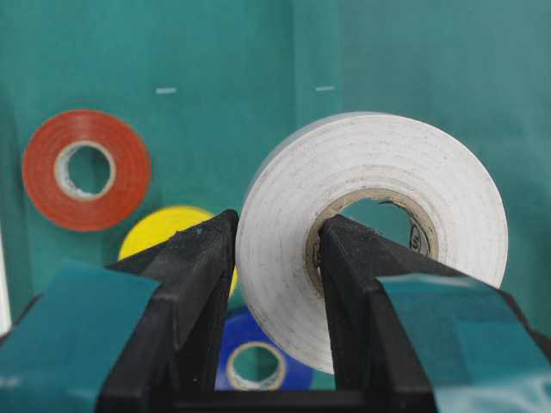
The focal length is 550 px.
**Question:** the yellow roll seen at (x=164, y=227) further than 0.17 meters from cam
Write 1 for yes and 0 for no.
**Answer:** 1

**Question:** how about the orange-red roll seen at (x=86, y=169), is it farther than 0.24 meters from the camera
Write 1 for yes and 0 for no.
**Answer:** 1

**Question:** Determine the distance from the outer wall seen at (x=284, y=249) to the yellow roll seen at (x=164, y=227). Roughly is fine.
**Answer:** 0.21 meters.

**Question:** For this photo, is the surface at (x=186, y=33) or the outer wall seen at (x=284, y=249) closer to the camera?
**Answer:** The outer wall seen at (x=284, y=249).

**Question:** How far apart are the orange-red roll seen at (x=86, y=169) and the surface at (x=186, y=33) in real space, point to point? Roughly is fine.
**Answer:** 0.11 meters.

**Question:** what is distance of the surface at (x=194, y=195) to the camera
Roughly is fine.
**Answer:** 0.37 meters.

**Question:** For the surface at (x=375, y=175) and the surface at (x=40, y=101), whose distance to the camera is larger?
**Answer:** The surface at (x=40, y=101).

